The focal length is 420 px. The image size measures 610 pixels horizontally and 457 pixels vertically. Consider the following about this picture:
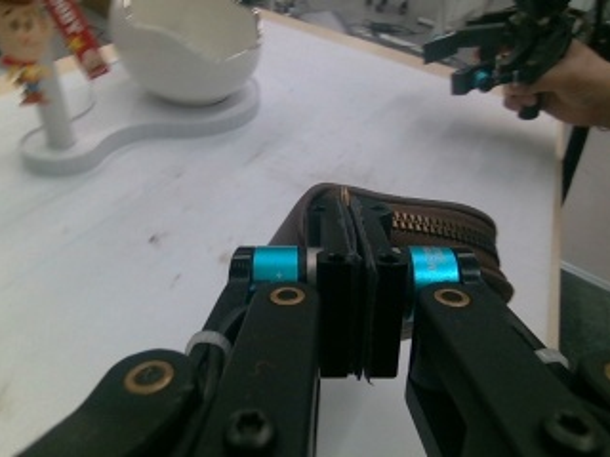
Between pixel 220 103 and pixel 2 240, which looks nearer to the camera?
pixel 2 240

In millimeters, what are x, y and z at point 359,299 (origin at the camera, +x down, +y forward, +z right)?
(15, 87, 11)

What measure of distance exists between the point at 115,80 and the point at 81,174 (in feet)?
0.469

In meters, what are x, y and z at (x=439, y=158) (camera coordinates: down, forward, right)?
(-0.072, 0.424, 0.138)

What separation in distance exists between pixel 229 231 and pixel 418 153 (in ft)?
0.748

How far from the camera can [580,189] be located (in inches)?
66.02

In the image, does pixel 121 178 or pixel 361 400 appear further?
pixel 121 178

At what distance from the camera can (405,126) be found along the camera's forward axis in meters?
0.466

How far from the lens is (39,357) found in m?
0.210

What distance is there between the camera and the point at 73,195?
0.302 meters

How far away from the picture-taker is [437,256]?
0.091 metres

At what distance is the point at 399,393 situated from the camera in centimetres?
22.5

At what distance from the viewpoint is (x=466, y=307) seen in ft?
0.234

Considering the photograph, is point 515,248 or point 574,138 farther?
point 574,138

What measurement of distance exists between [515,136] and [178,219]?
1.344 feet

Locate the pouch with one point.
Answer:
(439, 233)

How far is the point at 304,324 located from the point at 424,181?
34.4cm

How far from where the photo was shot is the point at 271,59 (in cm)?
55.3
